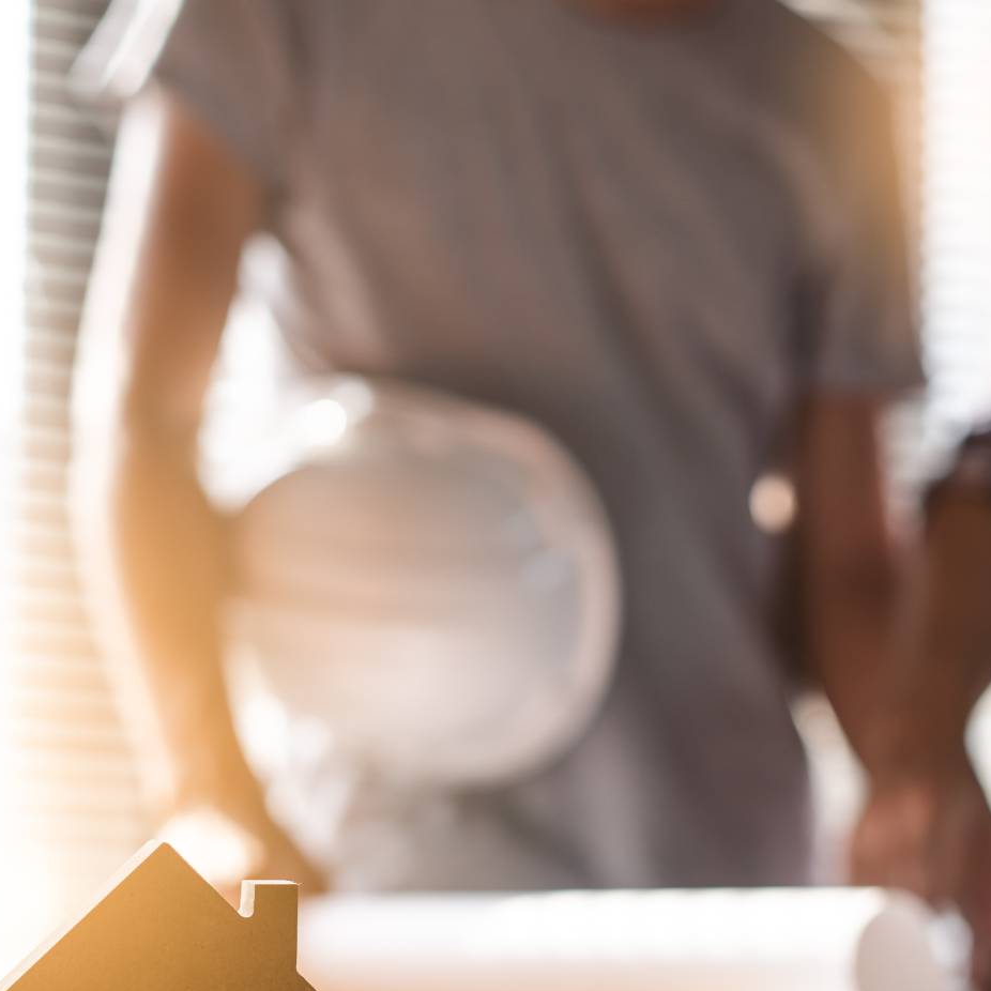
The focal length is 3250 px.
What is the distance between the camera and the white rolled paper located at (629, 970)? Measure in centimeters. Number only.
141.4
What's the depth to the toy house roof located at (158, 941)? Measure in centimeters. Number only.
85.3
